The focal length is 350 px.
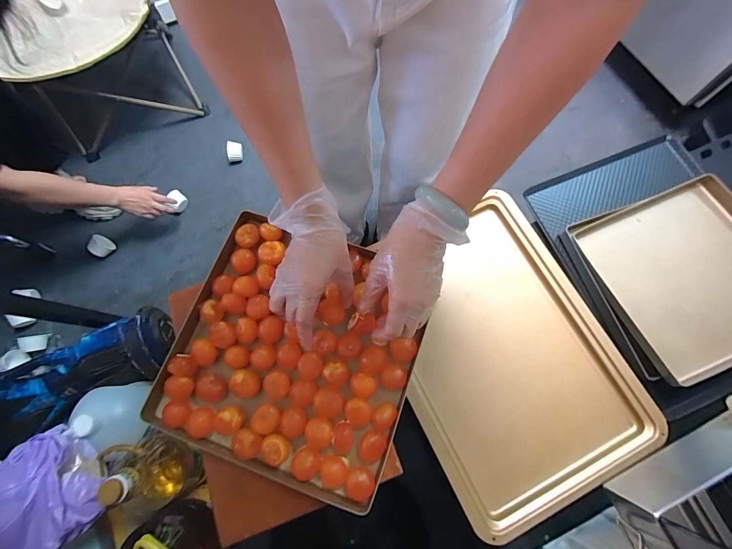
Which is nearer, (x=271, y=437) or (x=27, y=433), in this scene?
(x=271, y=437)

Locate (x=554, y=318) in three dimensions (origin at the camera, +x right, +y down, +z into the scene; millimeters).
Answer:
(326, 76, 597)

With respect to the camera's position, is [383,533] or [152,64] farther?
[152,64]

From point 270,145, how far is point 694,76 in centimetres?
142.4

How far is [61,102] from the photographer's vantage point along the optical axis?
3.891 feet

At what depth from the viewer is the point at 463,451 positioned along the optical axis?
0.534m

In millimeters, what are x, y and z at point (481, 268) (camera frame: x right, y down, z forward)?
(215, -11, 642)

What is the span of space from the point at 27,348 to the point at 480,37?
1.515 metres

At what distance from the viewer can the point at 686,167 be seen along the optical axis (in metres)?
0.697

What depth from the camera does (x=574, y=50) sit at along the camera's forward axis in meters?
0.246

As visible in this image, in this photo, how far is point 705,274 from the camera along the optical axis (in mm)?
590

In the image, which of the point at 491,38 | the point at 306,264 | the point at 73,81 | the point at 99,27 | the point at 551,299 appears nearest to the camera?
the point at 306,264

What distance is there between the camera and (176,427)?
0.407 m

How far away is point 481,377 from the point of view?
0.592m

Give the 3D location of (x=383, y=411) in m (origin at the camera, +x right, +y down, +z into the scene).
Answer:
(0.020, 0.157, 0.397)

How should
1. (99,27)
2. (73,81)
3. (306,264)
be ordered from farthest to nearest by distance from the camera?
(73,81)
(99,27)
(306,264)

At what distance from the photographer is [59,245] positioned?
116.8cm

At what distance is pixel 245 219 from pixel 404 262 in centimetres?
24.2

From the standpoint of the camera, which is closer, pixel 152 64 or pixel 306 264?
pixel 306 264

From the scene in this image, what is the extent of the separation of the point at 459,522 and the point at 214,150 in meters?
1.409

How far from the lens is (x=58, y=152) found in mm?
1008

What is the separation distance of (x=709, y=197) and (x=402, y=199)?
1.866 feet

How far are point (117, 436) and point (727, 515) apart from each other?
1.139 metres
